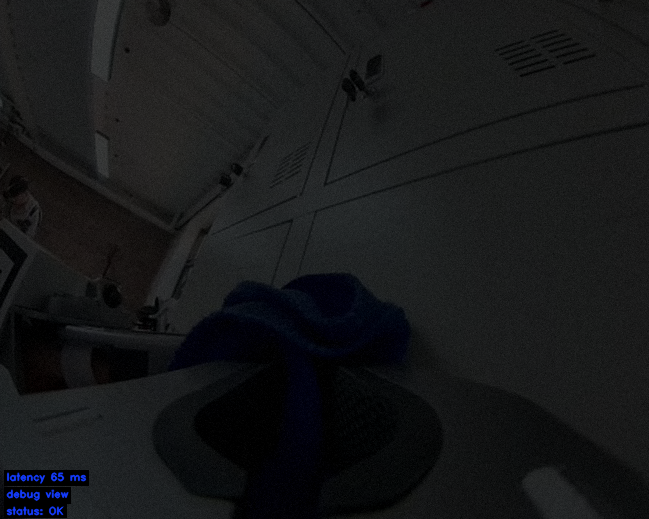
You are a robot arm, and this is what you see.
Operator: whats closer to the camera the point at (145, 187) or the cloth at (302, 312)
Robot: cloth at (302, 312)
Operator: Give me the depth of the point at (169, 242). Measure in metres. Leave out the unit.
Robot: 3.820
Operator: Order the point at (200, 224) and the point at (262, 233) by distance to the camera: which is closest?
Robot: point at (262, 233)
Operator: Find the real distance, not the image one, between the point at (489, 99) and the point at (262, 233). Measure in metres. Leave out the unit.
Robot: 0.237
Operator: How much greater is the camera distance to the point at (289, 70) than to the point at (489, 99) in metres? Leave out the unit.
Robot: 1.127
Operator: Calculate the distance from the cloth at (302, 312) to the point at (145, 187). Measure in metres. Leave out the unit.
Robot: 4.466
